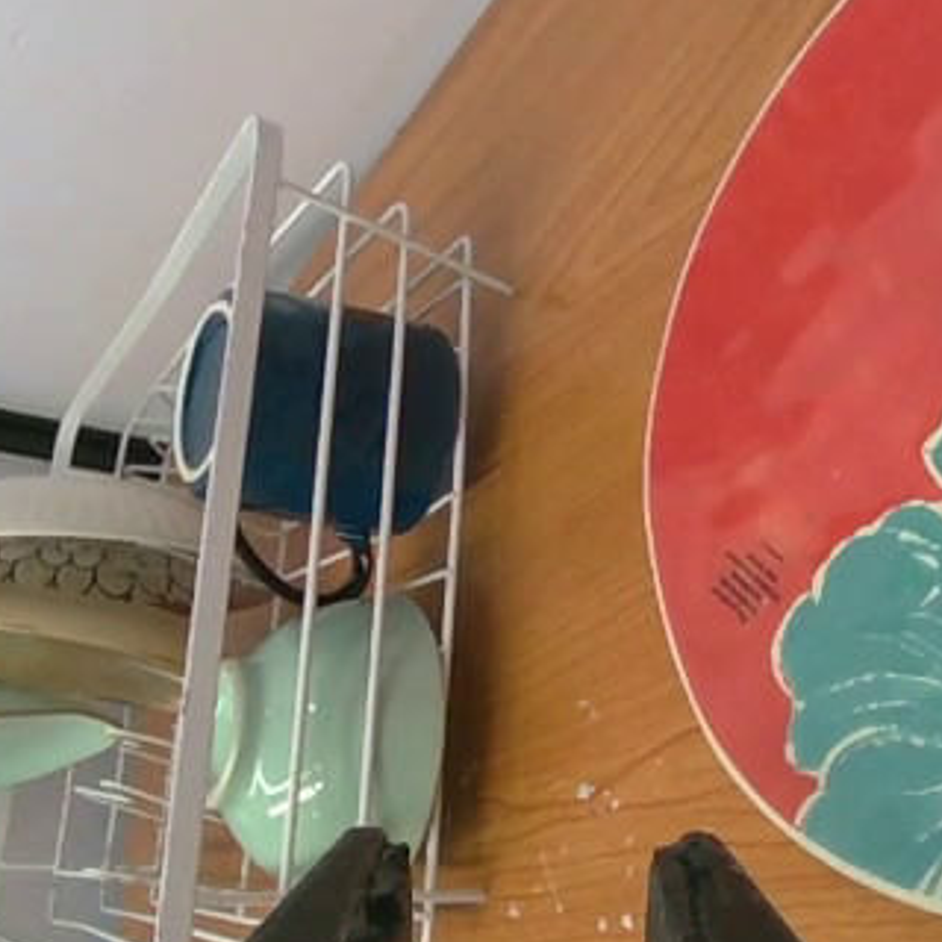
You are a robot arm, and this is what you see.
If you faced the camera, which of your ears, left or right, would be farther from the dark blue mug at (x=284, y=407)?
Left
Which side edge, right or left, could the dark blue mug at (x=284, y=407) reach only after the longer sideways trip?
Right
